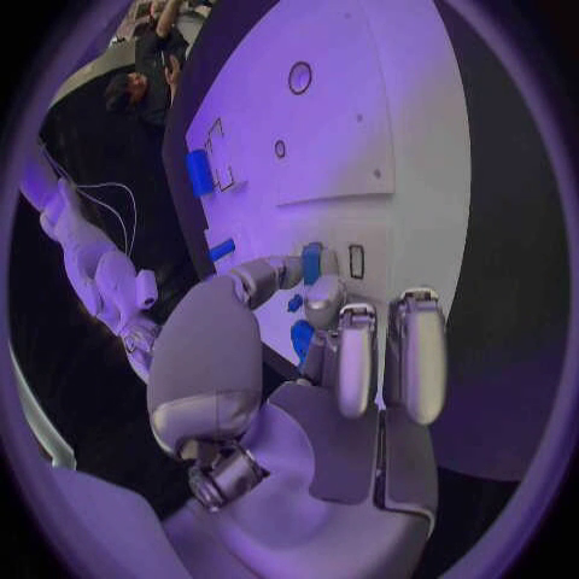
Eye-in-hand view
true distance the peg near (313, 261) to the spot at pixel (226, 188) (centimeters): 13.0
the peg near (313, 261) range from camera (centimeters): 13.0
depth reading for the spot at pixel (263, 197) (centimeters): 16.2
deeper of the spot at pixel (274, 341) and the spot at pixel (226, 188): spot at pixel (274, 341)
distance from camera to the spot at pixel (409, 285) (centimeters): 10.5
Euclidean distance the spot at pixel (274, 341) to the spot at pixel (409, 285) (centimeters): 26.3
